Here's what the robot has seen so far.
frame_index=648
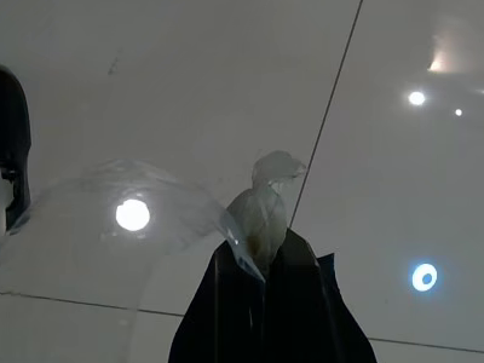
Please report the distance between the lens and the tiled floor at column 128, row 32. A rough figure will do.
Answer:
57 centimeters.
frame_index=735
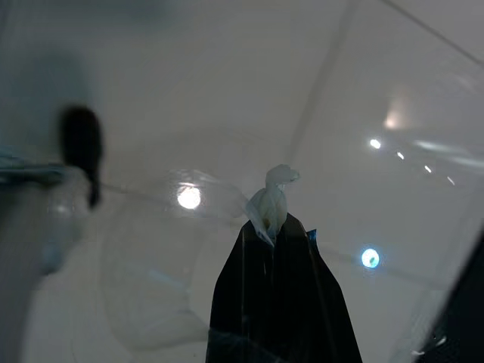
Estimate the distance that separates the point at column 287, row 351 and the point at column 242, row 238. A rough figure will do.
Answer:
3 centimeters.
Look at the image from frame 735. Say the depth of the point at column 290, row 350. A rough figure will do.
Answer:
7 centimeters.
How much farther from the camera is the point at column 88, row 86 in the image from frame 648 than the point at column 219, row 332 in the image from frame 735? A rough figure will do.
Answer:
51 centimeters.
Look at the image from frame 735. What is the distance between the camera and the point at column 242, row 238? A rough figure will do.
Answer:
8 centimeters.
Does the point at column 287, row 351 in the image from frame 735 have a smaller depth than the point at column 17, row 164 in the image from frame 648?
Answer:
Yes.
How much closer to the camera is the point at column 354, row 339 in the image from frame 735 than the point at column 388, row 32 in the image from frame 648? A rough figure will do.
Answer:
63 centimeters.
